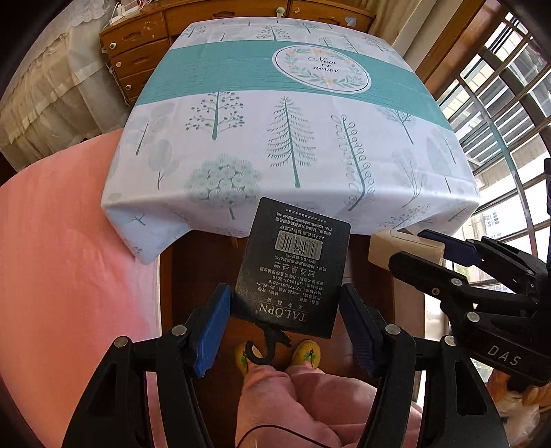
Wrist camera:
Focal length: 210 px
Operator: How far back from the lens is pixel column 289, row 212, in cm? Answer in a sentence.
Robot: The range from the camera to pixel column 289, row 212 is 12.9 cm.
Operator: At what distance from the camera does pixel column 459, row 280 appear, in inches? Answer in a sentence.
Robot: Pixel column 459, row 280 appears at a camera distance of 3.3 in.
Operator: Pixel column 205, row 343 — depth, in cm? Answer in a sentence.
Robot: In camera coordinates, pixel column 205, row 343 has a depth of 7.0 cm.
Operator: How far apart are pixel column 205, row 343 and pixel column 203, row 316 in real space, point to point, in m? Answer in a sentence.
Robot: From pixel column 205, row 343 to pixel column 203, row 316 it is 0.014 m.
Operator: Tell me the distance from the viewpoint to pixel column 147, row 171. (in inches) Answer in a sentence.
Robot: Looking through the camera, pixel column 147, row 171 is about 8.9 in away.
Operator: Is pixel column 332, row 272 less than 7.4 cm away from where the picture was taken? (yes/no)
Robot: No
